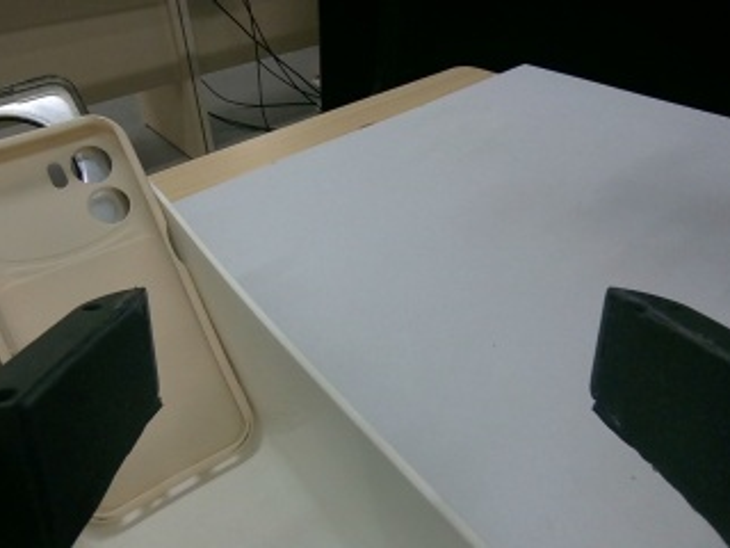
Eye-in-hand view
depth of point [505, 295] = 0.321 metres.
viewer distance to point [30, 302] = 0.205 metres.
point [649, 259] z-depth = 0.356 metres.
measured distance point [505, 295] to point [450, 119] = 0.272 metres.
front-most of point [450, 119], point [667, 281] = Point [667, 281].
